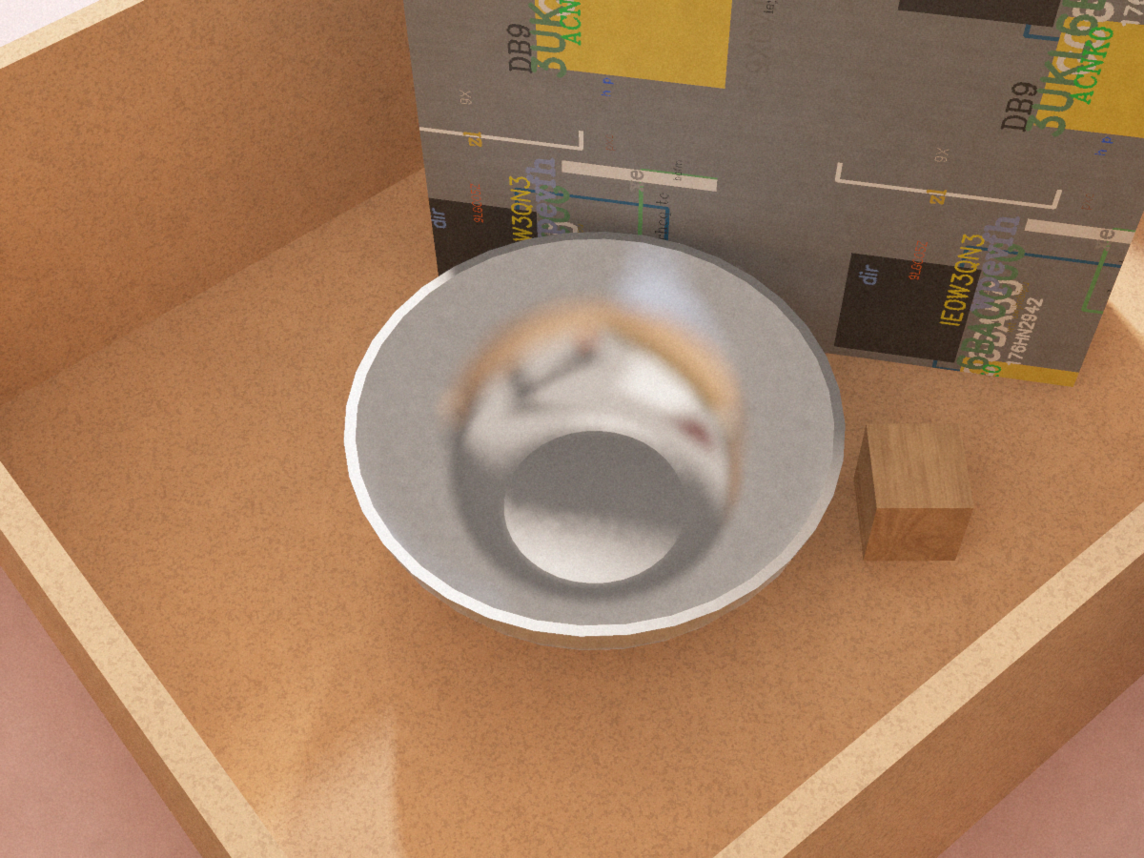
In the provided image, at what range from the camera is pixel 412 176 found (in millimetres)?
557

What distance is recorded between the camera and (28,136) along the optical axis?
0.440 meters

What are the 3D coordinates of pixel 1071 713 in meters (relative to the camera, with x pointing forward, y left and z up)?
(0.401, -0.128, -0.073)

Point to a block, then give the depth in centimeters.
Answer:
(912, 492), 44.1 centimeters

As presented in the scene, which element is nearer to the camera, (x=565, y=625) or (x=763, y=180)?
(x=565, y=625)

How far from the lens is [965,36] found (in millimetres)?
397

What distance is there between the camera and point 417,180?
55.6 cm

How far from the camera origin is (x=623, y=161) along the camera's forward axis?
45.5cm

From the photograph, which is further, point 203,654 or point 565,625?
point 203,654

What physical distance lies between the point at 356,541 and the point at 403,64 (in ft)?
0.536

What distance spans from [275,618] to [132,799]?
6.4 centimetres

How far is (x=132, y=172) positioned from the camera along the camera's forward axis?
0.473 metres

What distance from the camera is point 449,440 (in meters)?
0.473

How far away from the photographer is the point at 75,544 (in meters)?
0.469

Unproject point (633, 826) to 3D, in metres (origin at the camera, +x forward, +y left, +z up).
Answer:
(0.414, -0.016, -0.105)

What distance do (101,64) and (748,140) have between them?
0.184 metres

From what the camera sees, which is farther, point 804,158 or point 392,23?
point 392,23

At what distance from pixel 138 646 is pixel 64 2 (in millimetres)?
301
